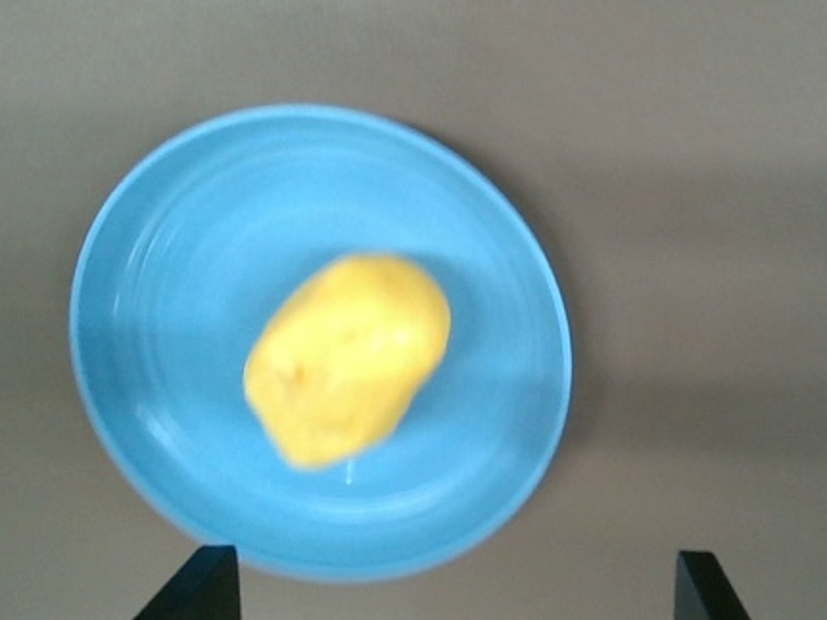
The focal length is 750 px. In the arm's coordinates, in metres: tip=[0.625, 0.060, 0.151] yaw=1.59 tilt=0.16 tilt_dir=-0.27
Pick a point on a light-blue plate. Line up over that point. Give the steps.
Light-blue plate: pixel (263, 194)
Spot straight below the gripper: (498, 347)
Gap right in the image ≈ -0.091 m
Gap up in the image ≈ 0.063 m
Image right, in the arm's axes = (cos(yaw), sin(yaw)) = (cos(1.59), sin(1.59)) = (-0.019, 1.000)
Image up, in the arm's axes = (-sin(yaw), cos(yaw)) = (-1.000, -0.019)
Move = gap right × image right + gap up × image up = -0.091 × (-0.019, 1.000) + 0.063 × (-1.000, -0.019) = (-0.061, -0.092) m
Goal = tip + move = (0.625, 0.060) + (-0.061, -0.092) = (0.564, -0.032) m
Length of the move = √((-0.061)² + (-0.092)²) = 0.110 m
Already lined up (within 0.02 m)? 0.110 ≥ 0.02, so no
